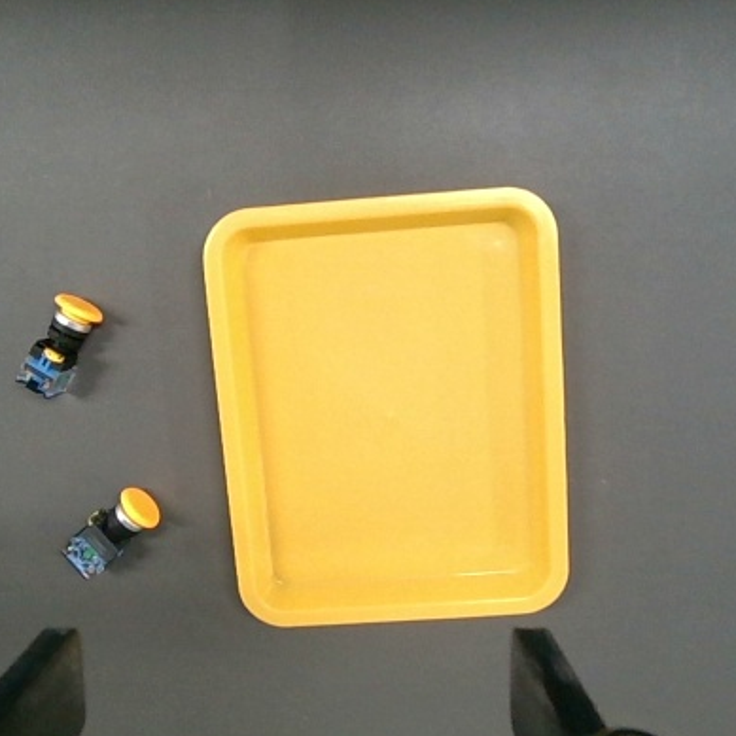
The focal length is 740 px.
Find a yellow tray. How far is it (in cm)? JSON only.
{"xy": [392, 432], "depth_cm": 59.8}
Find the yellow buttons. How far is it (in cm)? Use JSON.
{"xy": [63, 345], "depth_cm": 57.5}
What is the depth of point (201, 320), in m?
0.59
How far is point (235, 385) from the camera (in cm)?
56.9
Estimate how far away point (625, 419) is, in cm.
58.8
